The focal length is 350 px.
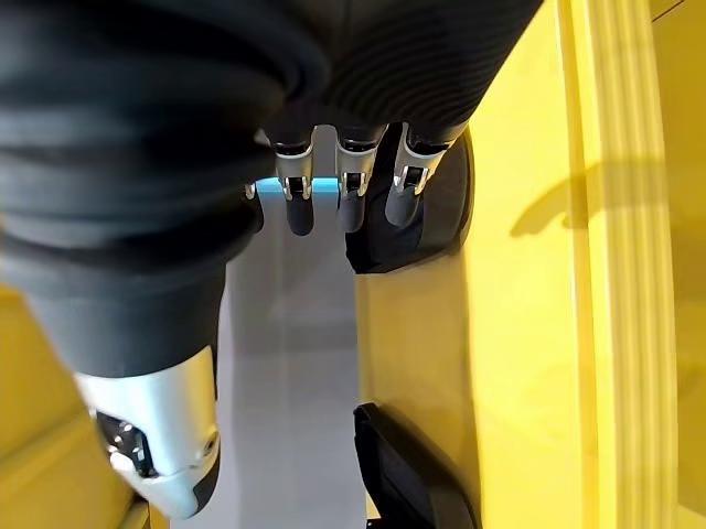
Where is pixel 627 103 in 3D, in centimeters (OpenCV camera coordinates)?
(14.2, -8.7, 16.8)

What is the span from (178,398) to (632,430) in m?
0.199

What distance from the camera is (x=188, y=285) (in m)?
0.060

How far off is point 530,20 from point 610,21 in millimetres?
164

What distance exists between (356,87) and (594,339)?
0.178 metres

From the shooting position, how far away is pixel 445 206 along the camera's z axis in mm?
296

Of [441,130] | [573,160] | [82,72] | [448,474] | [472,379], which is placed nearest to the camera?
[82,72]

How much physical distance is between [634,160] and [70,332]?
0.749 ft

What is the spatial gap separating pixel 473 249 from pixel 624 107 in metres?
0.135

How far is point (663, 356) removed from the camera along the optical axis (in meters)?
0.163

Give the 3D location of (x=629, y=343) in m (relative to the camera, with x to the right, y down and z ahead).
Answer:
(0.139, 0.029, 0.164)

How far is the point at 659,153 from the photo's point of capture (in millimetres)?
166

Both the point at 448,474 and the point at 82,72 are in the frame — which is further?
the point at 448,474

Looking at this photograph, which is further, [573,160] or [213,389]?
[573,160]

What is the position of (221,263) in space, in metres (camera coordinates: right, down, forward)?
(-0.021, -0.003, 0.063)

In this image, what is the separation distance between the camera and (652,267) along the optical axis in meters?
0.164

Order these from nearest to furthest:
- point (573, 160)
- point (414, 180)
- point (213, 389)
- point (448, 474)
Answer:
point (213, 389)
point (414, 180)
point (573, 160)
point (448, 474)

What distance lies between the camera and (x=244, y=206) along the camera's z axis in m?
0.065

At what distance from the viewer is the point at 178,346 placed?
0.067 m

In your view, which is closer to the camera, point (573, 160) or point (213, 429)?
point (213, 429)

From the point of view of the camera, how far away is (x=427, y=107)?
8.6 cm

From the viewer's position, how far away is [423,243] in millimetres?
312
